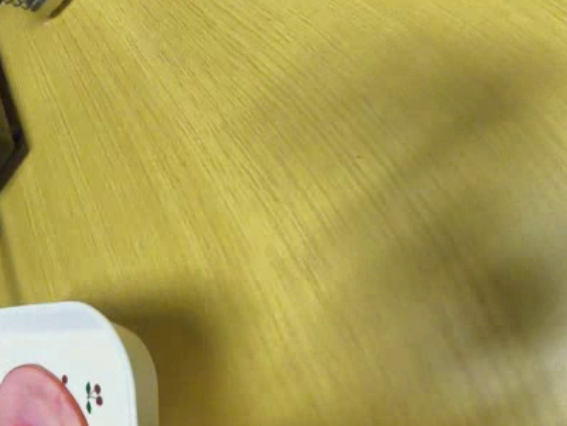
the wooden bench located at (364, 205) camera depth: 20.0 centimetres.
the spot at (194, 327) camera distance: 22.8 centimetres.
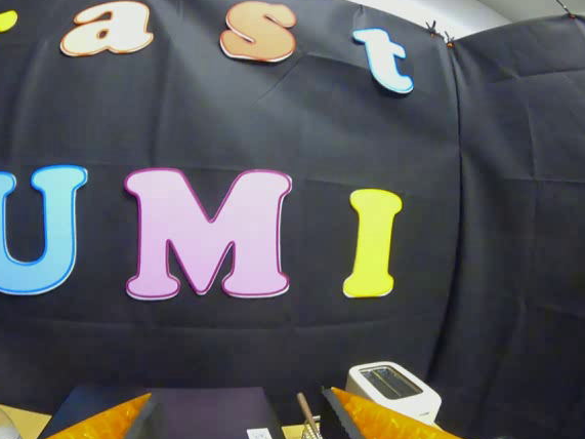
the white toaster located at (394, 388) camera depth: 53.8 centimetres.
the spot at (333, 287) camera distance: 83.5 centimetres.
